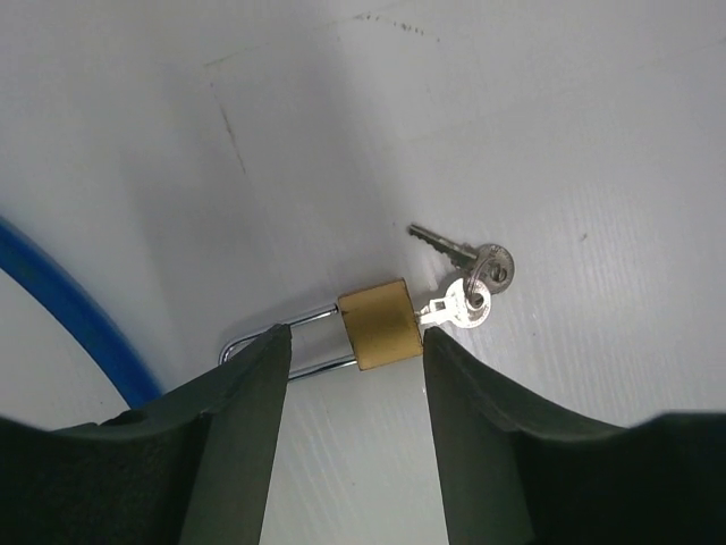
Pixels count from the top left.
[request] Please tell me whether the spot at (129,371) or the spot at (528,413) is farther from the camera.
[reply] the spot at (129,371)
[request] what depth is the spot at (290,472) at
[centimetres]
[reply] around 18.3 cm
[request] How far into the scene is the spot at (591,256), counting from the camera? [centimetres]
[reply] around 17.3 cm
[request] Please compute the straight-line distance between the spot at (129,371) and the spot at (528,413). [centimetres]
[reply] around 15.2 cm
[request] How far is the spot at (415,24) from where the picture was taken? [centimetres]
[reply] around 15.9 cm
